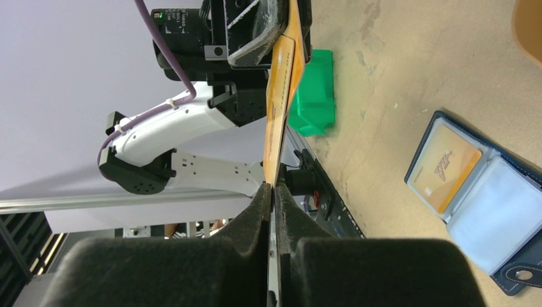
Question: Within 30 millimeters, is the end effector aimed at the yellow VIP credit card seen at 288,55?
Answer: No.

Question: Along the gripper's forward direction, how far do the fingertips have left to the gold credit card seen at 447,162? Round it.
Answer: 9 centimeters from the fingertips.

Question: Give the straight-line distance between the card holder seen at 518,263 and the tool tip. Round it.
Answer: I'd put it at 19 centimeters.

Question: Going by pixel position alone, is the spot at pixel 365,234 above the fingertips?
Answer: No.

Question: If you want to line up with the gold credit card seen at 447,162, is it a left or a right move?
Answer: Hmm, right.

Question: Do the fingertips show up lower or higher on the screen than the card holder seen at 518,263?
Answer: The fingertips are higher in the photo.

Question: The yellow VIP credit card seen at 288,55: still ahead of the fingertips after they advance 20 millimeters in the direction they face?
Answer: Yes.

